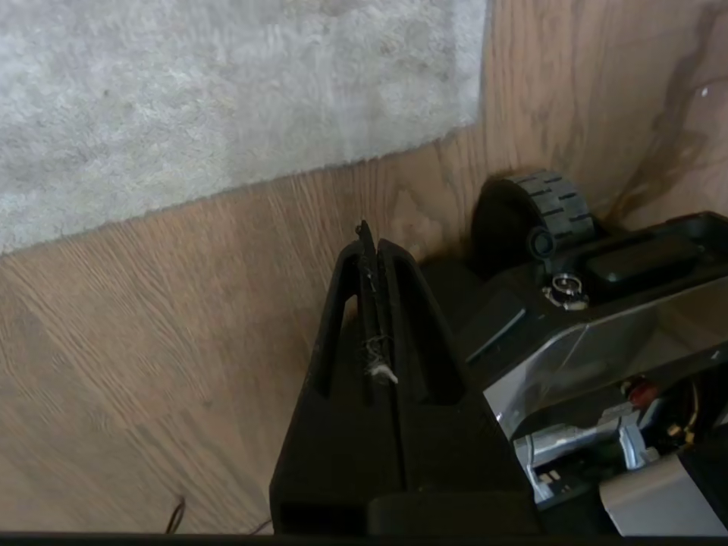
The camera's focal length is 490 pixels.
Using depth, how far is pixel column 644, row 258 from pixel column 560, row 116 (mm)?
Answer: 246 mm
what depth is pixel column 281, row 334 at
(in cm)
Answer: 60.2 cm
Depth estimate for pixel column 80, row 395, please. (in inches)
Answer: 21.1 in
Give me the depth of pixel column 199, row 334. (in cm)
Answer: 55.6 cm
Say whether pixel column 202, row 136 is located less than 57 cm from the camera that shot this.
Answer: yep
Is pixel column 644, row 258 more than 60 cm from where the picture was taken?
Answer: nope
